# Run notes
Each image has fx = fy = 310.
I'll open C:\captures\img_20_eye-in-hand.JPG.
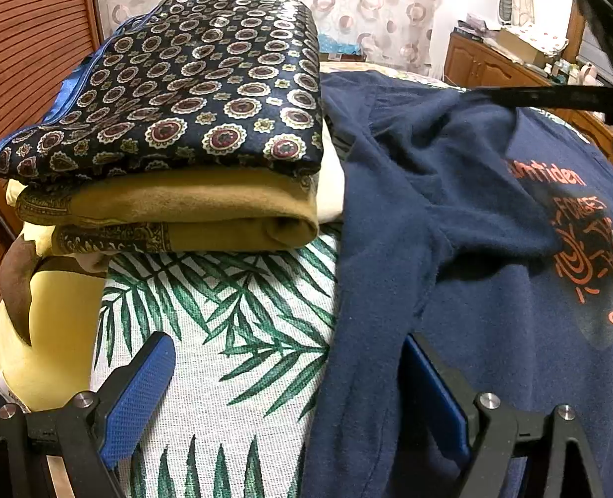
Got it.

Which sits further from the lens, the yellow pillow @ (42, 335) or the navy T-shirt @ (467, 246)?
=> the yellow pillow
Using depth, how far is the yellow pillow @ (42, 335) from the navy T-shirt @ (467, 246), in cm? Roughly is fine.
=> approximately 30 cm
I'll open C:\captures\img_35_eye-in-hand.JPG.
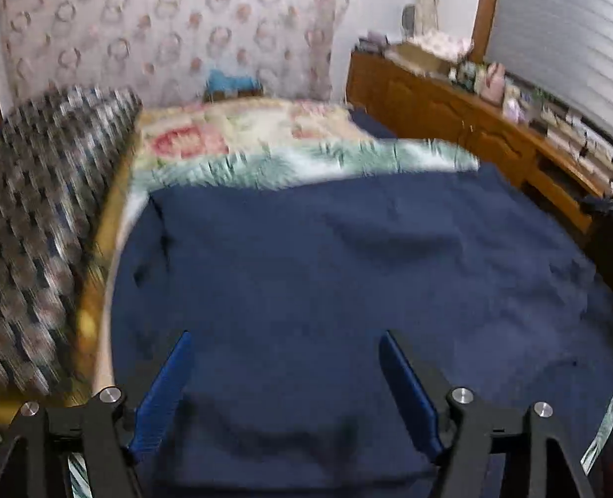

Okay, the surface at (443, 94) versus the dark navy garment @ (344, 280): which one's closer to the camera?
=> the dark navy garment @ (344, 280)
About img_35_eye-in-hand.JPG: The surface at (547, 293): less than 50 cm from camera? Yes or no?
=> yes
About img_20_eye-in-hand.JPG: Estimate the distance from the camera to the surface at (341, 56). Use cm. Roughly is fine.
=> approximately 156 cm
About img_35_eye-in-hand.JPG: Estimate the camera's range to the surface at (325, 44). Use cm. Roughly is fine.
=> approximately 174 cm
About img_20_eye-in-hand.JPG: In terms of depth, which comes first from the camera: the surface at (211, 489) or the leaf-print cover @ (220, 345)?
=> the surface at (211, 489)
